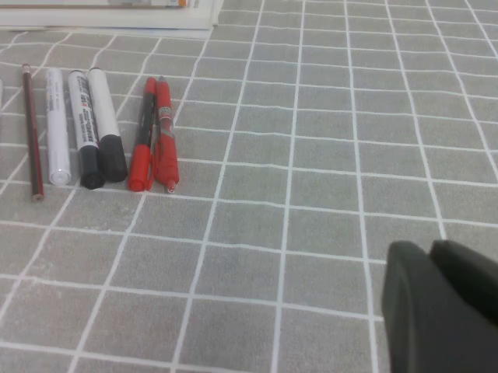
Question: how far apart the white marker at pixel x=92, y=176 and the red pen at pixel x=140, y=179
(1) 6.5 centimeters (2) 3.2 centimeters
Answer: (2)

